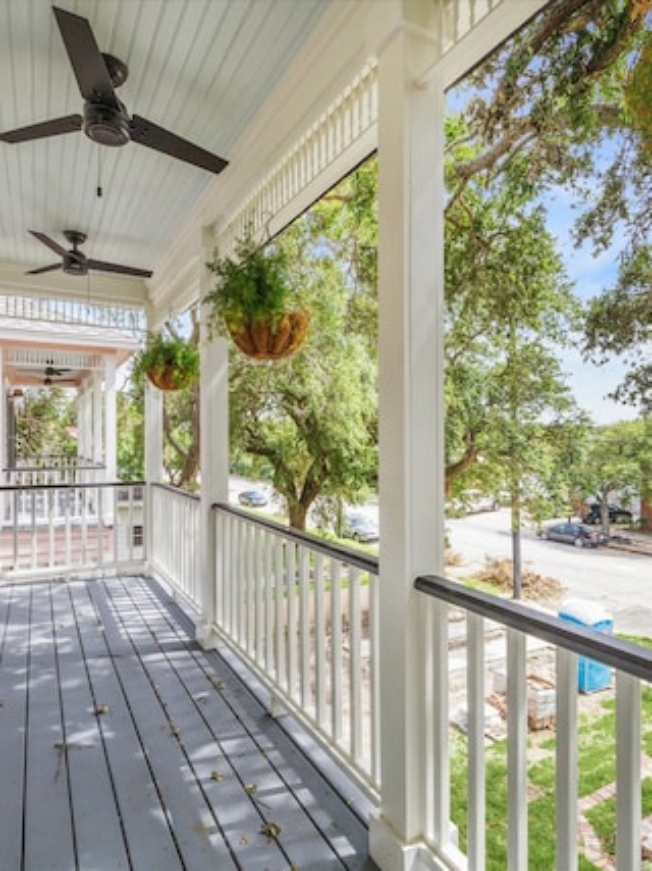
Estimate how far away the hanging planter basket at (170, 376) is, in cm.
406.2
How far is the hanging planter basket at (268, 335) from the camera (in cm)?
251.1
